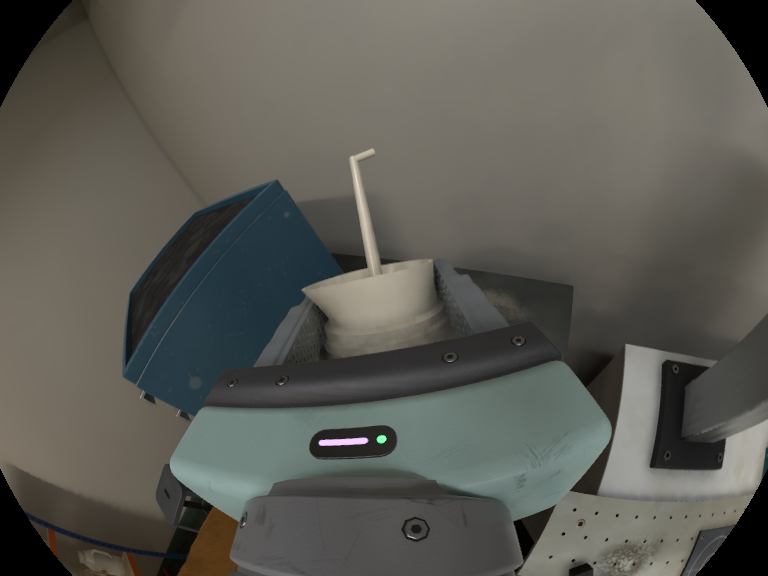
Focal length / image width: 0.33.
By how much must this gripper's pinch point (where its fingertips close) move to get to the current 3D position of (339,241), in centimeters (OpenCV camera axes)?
(-11.6, -12.2, 48.0)

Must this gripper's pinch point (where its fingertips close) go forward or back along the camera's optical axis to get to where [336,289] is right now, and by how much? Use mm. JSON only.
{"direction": "back", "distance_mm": 57}

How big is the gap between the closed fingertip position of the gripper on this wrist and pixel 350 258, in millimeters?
446

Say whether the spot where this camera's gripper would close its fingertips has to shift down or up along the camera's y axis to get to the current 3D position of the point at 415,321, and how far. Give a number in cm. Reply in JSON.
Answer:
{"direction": "down", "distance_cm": 1.9}

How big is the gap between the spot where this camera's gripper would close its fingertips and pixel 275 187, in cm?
17.7

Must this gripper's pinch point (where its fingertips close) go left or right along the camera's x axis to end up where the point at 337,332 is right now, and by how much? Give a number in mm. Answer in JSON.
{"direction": "left", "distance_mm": 24}

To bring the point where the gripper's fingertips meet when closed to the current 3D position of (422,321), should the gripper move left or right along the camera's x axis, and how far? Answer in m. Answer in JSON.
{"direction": "right", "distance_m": 0.022}

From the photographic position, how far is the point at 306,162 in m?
0.470

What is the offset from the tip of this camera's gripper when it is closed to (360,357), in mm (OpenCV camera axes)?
(-5, 23, -110)

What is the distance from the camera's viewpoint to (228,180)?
2.210 ft

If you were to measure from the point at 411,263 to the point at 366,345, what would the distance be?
0.078m

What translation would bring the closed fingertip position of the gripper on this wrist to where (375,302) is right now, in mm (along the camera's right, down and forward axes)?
(-2, 9, -58)

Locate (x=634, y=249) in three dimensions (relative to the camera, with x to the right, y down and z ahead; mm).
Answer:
(384, -59, 254)

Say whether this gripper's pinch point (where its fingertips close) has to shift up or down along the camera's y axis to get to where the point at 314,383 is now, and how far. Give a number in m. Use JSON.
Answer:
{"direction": "down", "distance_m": 0.029}

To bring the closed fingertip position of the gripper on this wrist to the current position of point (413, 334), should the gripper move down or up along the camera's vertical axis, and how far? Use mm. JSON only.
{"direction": "down", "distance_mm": 25}

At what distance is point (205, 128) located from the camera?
49.5cm

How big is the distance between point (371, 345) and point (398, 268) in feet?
0.261

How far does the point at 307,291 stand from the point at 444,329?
3.14 inches

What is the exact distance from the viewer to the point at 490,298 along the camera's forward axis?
401 mm

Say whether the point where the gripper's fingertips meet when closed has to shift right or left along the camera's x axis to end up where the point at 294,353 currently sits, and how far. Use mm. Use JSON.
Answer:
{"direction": "left", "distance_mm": 39}
